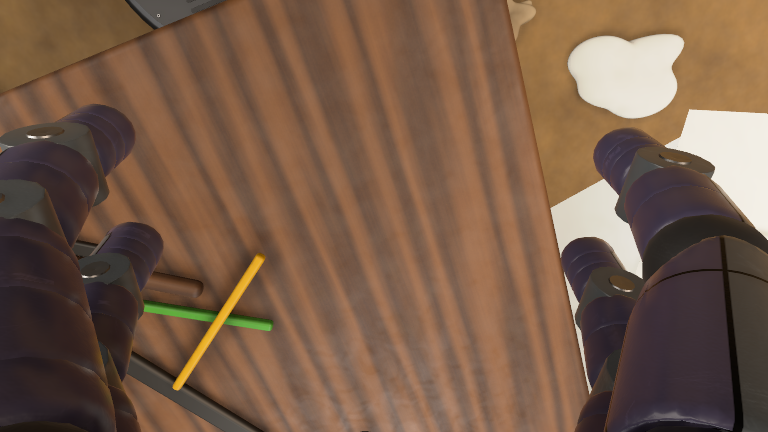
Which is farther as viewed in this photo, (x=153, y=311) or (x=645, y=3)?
(x=645, y=3)

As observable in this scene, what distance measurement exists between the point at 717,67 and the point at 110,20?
68.82 inches

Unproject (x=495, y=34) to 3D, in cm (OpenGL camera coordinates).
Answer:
(12.6, 20.4, -46.9)

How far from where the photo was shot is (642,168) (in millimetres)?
116

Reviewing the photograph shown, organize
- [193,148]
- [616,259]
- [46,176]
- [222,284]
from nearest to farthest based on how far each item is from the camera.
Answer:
[46,176]
[616,259]
[193,148]
[222,284]

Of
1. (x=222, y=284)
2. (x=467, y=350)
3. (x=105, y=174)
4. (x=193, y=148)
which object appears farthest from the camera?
(x=467, y=350)

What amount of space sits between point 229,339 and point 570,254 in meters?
0.589

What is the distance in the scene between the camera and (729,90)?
123.9 centimetres

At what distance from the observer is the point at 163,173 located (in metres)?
0.533

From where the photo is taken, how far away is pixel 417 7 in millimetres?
459

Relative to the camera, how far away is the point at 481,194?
54.2 cm

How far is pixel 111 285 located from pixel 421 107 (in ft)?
1.391

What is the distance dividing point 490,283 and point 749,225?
525 mm

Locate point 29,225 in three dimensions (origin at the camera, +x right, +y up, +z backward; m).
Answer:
(-0.061, -0.002, -0.072)

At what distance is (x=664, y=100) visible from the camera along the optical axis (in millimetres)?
1226

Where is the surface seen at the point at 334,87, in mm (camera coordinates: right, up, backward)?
(-58, 152, -492)

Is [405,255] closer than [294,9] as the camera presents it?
No

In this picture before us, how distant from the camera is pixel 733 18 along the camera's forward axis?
1.165 metres

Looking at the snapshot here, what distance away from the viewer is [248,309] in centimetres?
61.2

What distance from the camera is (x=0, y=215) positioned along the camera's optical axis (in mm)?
72

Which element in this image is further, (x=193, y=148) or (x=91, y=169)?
(x=193, y=148)

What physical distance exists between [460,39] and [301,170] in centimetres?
24.6

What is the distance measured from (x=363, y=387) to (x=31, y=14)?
136.8 centimetres
